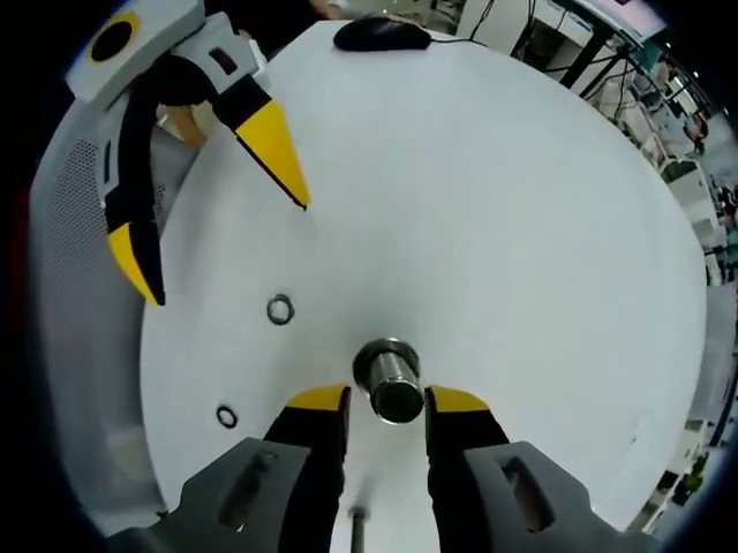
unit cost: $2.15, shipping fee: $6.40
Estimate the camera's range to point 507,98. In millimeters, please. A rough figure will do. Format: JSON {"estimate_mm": 177}
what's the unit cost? the unit cost is $2.15.
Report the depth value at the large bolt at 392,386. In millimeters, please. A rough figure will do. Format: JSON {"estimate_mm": 80}
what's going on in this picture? a gripper with yellow-tipped fingers is at a shiny metal cylindrical part standing on a white table, with another gripper and a couple of small rings nearby.
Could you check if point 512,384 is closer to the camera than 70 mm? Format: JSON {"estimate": false}
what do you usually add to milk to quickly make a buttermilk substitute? lemon juice or vinegar
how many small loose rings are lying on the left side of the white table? there are two small rings there.
